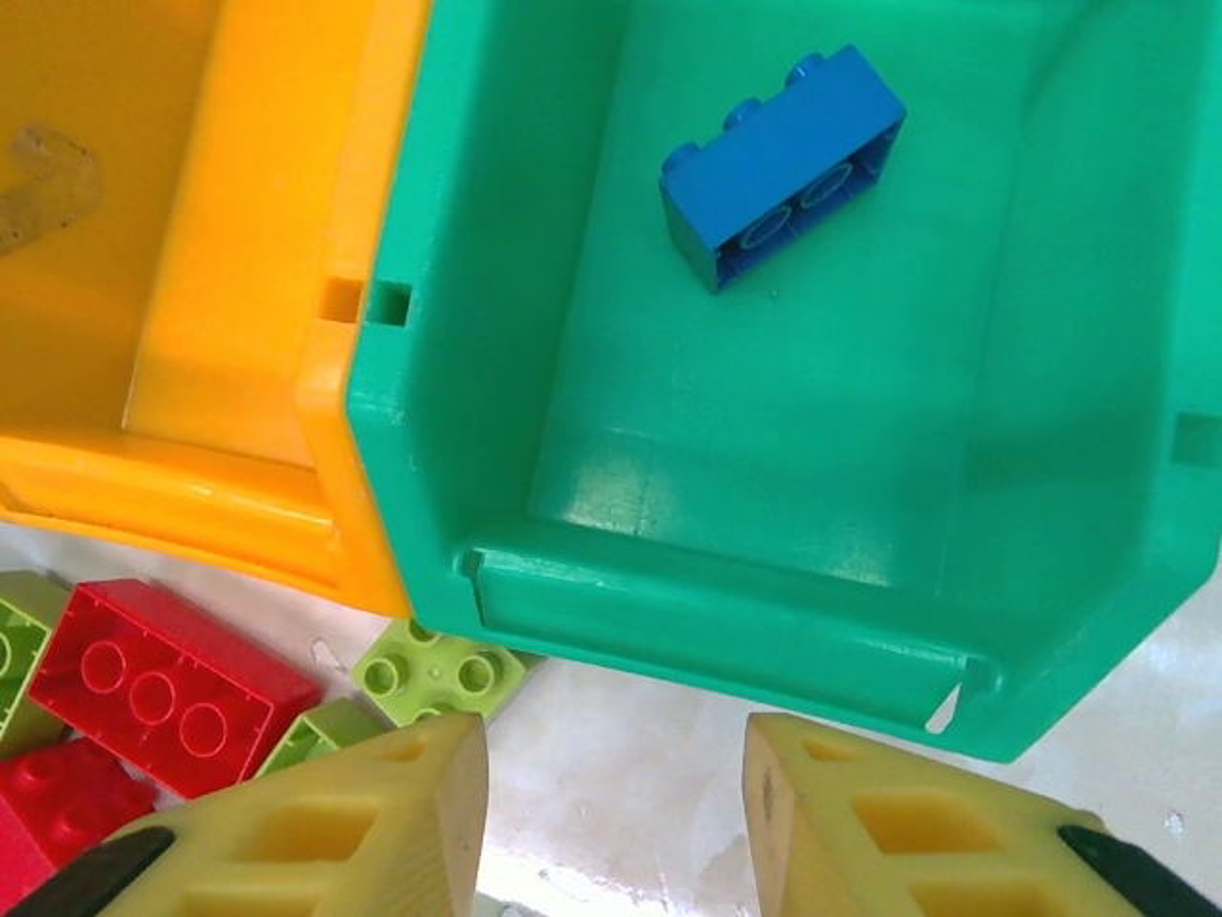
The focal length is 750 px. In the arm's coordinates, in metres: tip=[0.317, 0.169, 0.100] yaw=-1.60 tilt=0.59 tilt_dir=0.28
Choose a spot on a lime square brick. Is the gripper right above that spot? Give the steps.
Lime square brick: pixel (443, 669)
Going straight down, the gripper lands at: (670, 677)
Offset right in the image ≈ -0.054 m
Offset up in the image ≈ -0.002 m
Image right, in the arm's axes = (cos(yaw), sin(yaw)) = (cos(-1.60), sin(-1.60)) = (-0.029, -1.000)
Image up, in the arm's axes = (-sin(yaw), cos(yaw)) = (1.000, -0.029)
Move = offset right · image right + offset up · image up = -0.054 · (-0.029, -1.000) + (-0.002) · (1.000, -0.029) = (0.000, 0.054) m
Target = tip + move = (0.317, 0.169) + (0.000, 0.054) = (0.317, 0.223) m
Length of the move = √(0.000² + 0.054²) = 0.054 m
Lined up (within 0.02 m)? 0.054 ≥ 0.02, so no
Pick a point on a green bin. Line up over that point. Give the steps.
Green bin: pixel (575, 287)
Going straight down, the gripper lands at: (670, 677)
Offset right in the image ≈ -0.026 m
Offset up in the image ≈ 0.090 m
Image right, in the arm's axes = (cos(yaw), sin(yaw)) = (cos(-1.60), sin(-1.60)) = (-0.029, -1.000)
Image up, in the arm's axes = (-sin(yaw), cos(yaw)) = (1.000, -0.029)
Move = offset right · image right + offset up · image up = -0.026 · (-0.029, -1.000) + 0.090 · (1.000, -0.029) = (0.091, 0.023) m
Target = tip + move = (0.317, 0.169) + (0.091, 0.023) = (0.408, 0.192) m
Length of the move = √(0.091² + 0.023²) = 0.094 m
Lined up to begin with (within 0.02 m)? 0.094 ≥ 0.02, so no
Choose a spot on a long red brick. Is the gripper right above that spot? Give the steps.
Long red brick: pixel (163, 677)
Going straight down, the gripper lands at: (670, 677)
Offset right in the image ≈ -0.126 m
Offset up in the image ≈ -0.006 m
Image right, in the arm's axes = (cos(yaw), sin(yaw)) = (cos(-1.60), sin(-1.60)) = (-0.029, -1.000)
Image up, in the arm's axes = (-sin(yaw), cos(yaw)) = (1.000, -0.029)
Move = offset right · image right + offset up · image up = -0.126 · (-0.029, -1.000) + (-0.006) · (1.000, -0.029) = (-0.002, 0.126) m
Target = tip + move = (0.317, 0.169) + (-0.002, 0.126) = (0.315, 0.295) m
Length of the move = √((-0.002)² + 0.126²) = 0.126 m
Lined up (within 0.02 m)? 0.126 ≥ 0.02, so no
